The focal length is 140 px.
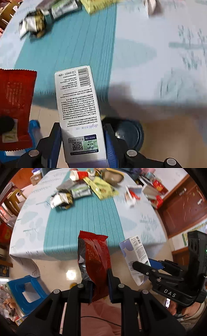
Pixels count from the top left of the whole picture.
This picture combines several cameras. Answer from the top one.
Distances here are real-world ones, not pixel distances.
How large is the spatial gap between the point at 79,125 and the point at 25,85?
69 millimetres

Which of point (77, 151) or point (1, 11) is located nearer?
point (77, 151)

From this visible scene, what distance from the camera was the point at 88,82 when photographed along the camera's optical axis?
113 millimetres

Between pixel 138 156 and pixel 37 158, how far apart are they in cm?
6.2

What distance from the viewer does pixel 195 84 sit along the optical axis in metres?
0.120

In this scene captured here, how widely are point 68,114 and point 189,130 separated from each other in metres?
0.785

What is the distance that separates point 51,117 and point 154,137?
0.731 m

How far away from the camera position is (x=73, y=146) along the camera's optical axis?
0.313 ft

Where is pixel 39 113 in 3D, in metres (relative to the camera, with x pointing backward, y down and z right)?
(-0.990, 0.241, -0.513)

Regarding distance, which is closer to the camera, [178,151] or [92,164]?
[92,164]

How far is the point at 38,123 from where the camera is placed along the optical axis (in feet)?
3.150

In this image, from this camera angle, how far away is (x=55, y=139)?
8.5 centimetres

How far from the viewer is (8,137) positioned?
0.353 feet

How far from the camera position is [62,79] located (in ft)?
0.377

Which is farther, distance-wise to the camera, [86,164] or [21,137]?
[21,137]

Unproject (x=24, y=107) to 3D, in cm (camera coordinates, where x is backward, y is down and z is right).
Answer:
(-11.6, 2.3, -7.8)

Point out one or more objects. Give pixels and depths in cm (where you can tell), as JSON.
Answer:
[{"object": "white printed carton box", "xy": [78, 102], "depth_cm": 10.7}, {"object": "dark round container", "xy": [128, 133]}]

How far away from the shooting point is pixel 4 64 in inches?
9.74
